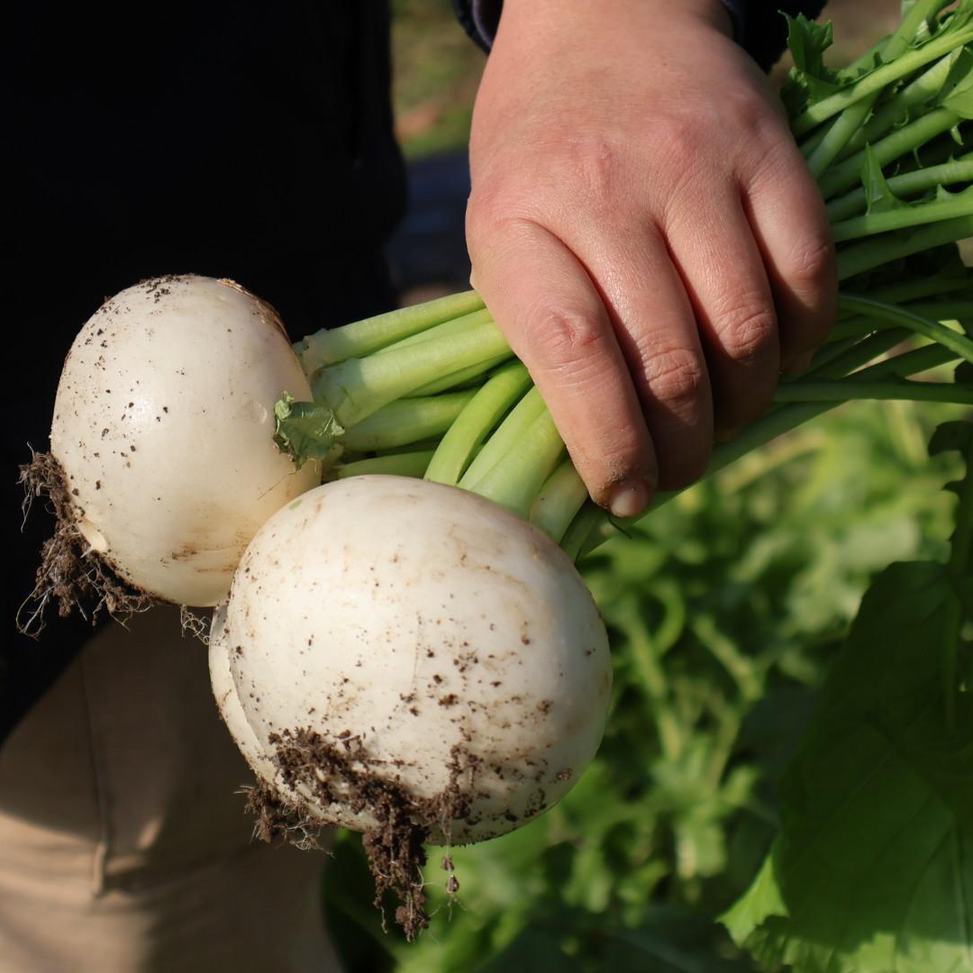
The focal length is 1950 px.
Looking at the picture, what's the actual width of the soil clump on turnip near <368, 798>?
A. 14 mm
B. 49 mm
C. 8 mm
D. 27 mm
B. 49 mm

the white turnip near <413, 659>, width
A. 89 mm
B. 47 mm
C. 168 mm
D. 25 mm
A. 89 mm

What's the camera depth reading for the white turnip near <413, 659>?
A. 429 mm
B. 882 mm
A. 429 mm

